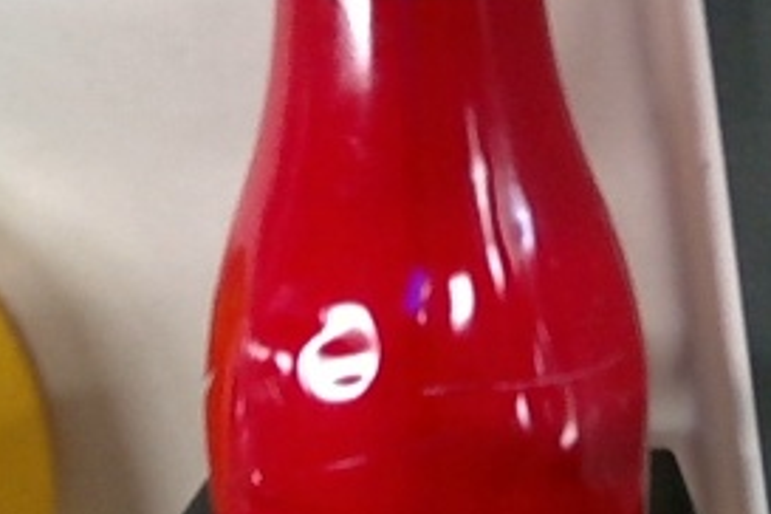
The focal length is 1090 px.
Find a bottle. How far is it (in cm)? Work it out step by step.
Location: (430, 382)
Edges: (235, 221), (608, 221)
Apparent size = 608 - 235 = 373 px
True size ≈ 3.6 cm
Depth = focal length · true size / apparent size = 1090 · 3.6 / 373 = 10.5 cm
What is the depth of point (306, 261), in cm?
9.9
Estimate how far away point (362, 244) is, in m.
0.098
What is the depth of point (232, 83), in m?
0.165
